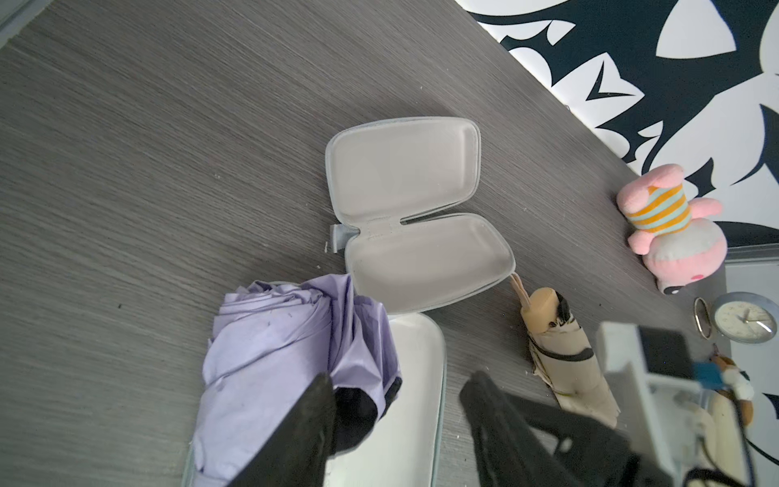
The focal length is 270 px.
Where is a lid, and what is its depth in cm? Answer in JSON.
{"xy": [401, 166], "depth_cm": 26.9}
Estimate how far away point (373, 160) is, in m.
0.255
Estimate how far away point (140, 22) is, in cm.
21.7
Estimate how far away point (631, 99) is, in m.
0.461
